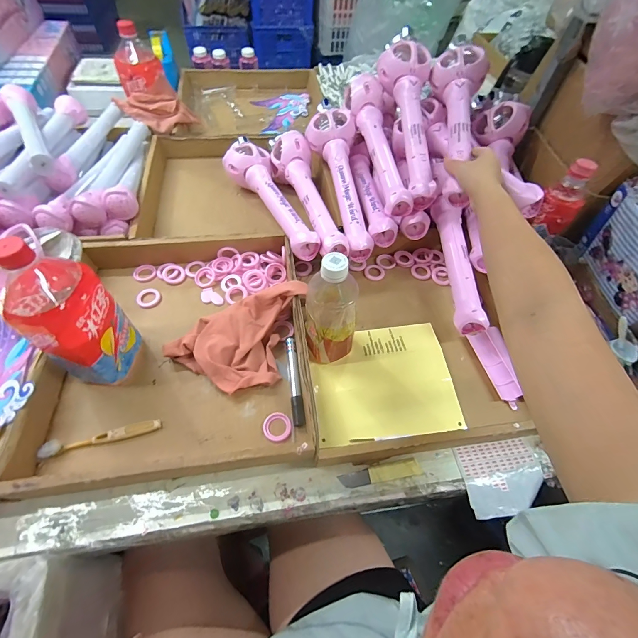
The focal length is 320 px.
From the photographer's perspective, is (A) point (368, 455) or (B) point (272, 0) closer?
(A) point (368, 455)

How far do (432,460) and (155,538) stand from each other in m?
0.347

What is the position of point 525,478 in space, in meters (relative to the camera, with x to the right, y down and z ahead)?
(0.268, 0.208, 0.422)

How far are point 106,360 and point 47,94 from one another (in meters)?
0.735

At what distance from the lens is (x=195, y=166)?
0.750m

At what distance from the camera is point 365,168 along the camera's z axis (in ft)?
2.223

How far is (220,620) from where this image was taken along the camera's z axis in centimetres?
43.1

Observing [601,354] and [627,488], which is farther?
[601,354]

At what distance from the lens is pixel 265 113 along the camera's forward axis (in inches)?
34.91

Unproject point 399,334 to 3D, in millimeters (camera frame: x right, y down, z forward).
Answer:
(129, 25, 521)

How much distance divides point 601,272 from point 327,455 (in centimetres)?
55.9

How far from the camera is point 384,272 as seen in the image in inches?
23.72

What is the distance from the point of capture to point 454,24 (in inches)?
59.51

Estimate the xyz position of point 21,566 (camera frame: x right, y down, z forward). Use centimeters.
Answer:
(-29.0, 24.1, 31.0)

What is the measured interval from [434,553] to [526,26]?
1.700 meters

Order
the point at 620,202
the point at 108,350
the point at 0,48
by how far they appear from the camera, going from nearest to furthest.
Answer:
the point at 108,350, the point at 620,202, the point at 0,48

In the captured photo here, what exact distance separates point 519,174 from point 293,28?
1825mm

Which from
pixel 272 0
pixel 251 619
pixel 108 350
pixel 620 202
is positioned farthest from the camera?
pixel 272 0

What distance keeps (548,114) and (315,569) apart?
90.0 centimetres

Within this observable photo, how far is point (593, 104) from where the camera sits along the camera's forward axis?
0.471 meters

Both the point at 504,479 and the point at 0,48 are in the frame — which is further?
the point at 0,48

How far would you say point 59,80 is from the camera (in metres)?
0.794

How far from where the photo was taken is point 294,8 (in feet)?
5.623
